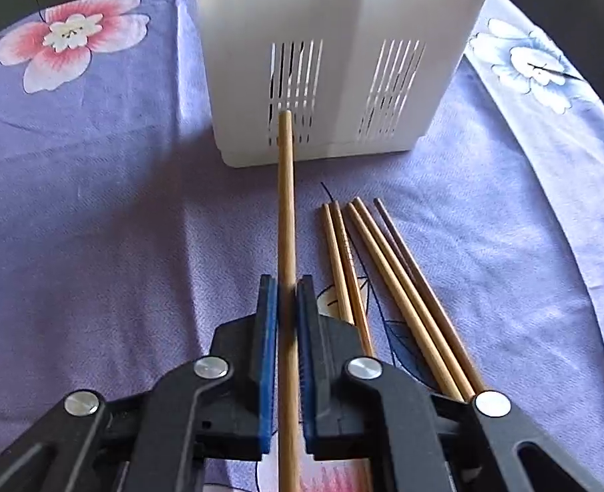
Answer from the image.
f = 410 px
Q: the depth at the spot at [179, 188]? [cm] No need to be exact.
A: 24 cm
Q: Please determine how far apart the spot at [500, 267] and the spot at [71, 378] are. [cm] No need to be exact.
A: 25 cm
Q: Does the spot at [332, 399] lie beyond 5.7 cm of the camera? Yes or no?
A: Yes
Q: what is distance of the spot at [344, 33] to the camera
[cm] No need to be exact.
A: 17 cm
Q: Depth-wise, which is further back, the spot at [71, 378] or the spot at [500, 267]?
A: The spot at [500, 267]
Q: distance camera the spot at [44, 333]
[cm] No need to be exact.
A: 19 cm
Q: Need depth of the spot at [418, 319] from the camera. [cm] No need to be exact.
A: 21 cm
Q: Measure how far the spot at [44, 333] and the spot at [179, 188] are from each other. [cm] No need to be exact.
A: 12 cm
